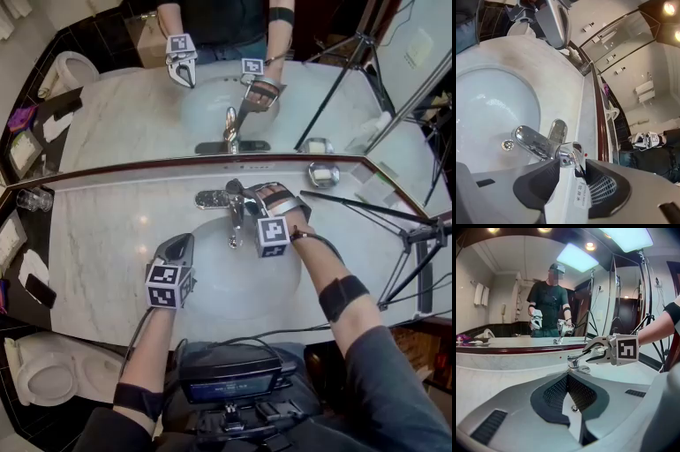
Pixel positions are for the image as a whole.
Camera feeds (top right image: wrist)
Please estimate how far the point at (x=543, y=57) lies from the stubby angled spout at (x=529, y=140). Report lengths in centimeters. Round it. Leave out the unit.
50
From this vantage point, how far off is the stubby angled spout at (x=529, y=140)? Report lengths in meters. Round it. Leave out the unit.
0.11
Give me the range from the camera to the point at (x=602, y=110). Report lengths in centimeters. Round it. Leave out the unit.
30
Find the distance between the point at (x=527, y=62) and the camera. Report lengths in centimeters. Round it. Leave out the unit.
31
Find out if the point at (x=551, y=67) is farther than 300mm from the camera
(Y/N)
Y.
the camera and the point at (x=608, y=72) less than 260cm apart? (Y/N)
Y.
